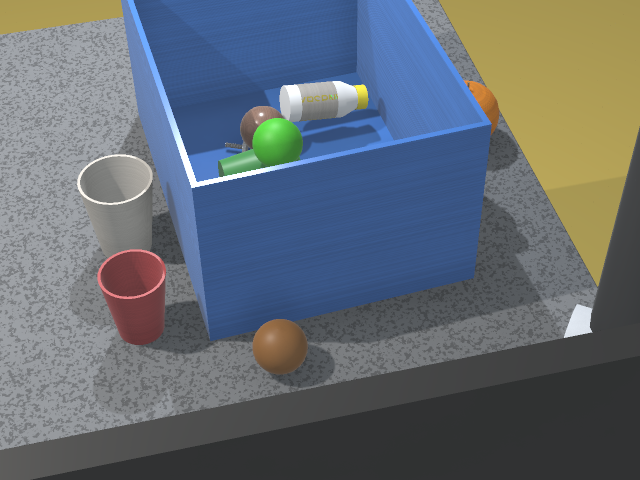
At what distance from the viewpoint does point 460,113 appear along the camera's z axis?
1.21 meters

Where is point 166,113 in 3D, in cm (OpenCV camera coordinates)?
(-15.2, -12.6, 117.0)

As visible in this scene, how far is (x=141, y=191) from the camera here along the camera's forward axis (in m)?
1.33

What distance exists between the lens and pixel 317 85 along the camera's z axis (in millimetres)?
1432

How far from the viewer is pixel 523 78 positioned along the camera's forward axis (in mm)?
2930

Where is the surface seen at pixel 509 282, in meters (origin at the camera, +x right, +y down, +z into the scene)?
(0.209, 0.047, 1.302)

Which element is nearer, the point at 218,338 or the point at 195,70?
the point at 218,338

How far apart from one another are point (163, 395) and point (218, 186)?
9.38 inches

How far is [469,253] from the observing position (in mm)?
1276

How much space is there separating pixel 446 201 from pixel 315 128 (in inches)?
12.91

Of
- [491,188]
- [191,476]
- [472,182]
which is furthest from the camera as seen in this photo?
[491,188]

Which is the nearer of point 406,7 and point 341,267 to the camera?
point 341,267

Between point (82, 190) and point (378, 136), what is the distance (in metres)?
0.39

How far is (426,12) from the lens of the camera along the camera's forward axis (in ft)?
5.49

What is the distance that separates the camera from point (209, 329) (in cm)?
123.5

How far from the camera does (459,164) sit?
1.18 meters

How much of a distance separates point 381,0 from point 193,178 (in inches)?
16.34
